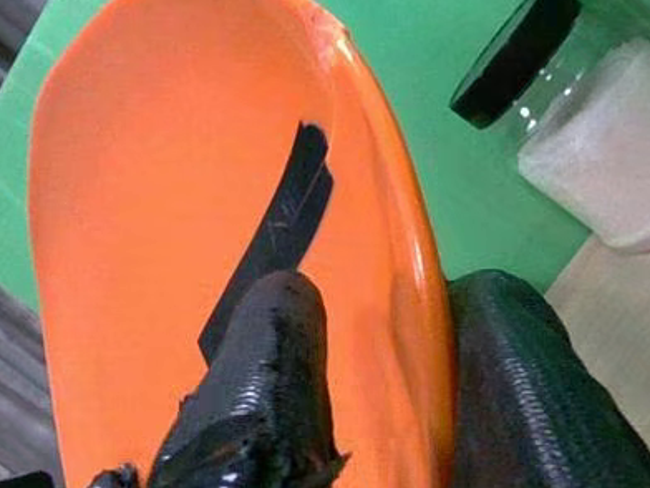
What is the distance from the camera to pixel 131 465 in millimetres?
248

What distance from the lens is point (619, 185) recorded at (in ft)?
1.340

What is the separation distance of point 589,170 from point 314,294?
1.215ft

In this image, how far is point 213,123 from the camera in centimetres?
17.6

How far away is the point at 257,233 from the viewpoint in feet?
0.542

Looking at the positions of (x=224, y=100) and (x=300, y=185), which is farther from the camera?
(x=224, y=100)

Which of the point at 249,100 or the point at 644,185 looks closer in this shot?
the point at 249,100

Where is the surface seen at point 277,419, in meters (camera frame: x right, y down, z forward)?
(-0.005, 0.017, 0.065)

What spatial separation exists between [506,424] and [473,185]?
47.3 centimetres

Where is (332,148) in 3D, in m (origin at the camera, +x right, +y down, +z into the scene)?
(0.001, -0.018, 0.130)

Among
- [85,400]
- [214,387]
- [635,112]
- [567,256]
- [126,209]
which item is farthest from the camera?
[567,256]

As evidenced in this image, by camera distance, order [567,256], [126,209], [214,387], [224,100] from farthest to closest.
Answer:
1. [567,256]
2. [126,209]
3. [224,100]
4. [214,387]

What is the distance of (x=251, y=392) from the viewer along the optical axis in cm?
6.7

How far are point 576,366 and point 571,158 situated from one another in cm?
37.3

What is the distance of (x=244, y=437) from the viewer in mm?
63

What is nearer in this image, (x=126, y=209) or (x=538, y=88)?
(x=126, y=209)

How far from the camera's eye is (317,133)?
0.135 m

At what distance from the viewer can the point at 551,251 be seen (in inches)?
20.50

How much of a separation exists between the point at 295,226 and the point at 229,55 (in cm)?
4.6

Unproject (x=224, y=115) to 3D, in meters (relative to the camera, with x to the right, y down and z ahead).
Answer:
(-0.025, -0.032, 0.170)

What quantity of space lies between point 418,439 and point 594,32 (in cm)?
37.8

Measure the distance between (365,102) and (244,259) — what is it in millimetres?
83

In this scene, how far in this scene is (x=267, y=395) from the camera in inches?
2.64
